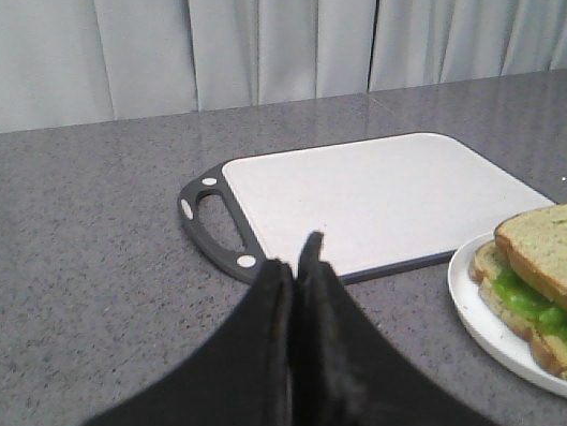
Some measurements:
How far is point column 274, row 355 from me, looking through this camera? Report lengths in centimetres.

~8.4 centimetres

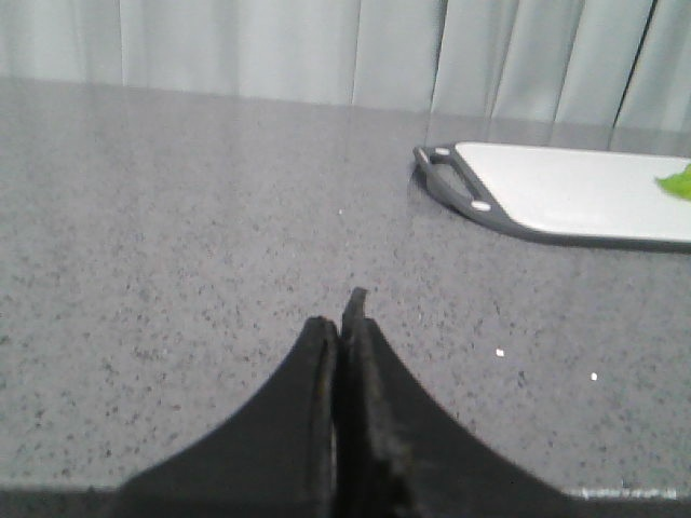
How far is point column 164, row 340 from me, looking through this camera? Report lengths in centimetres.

~24.6 centimetres

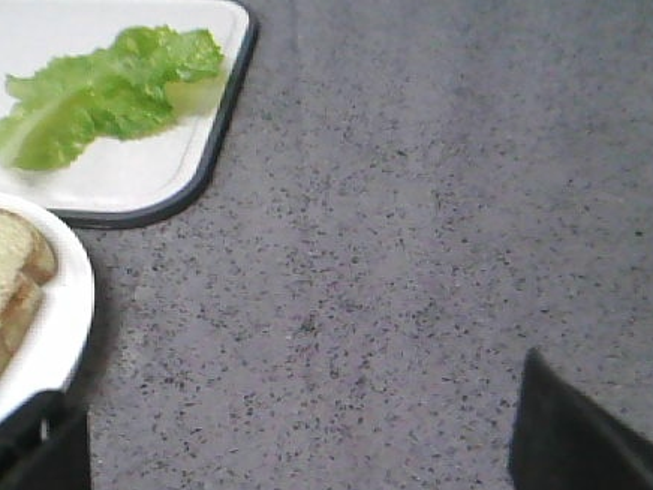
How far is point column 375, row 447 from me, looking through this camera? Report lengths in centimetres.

~28.6 centimetres

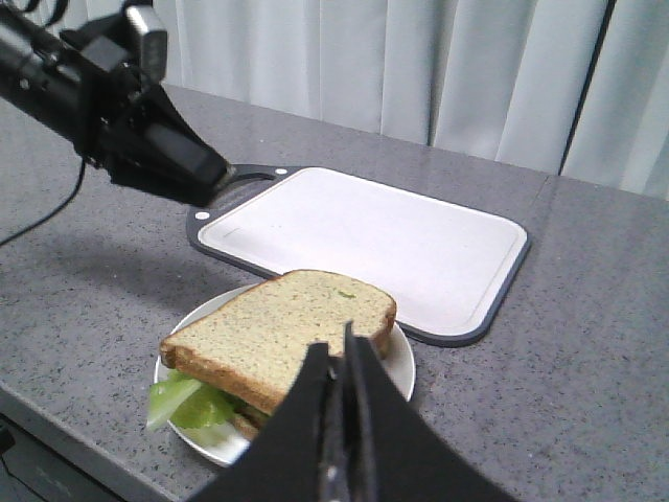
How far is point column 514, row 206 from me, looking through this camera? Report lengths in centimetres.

~64.4 centimetres

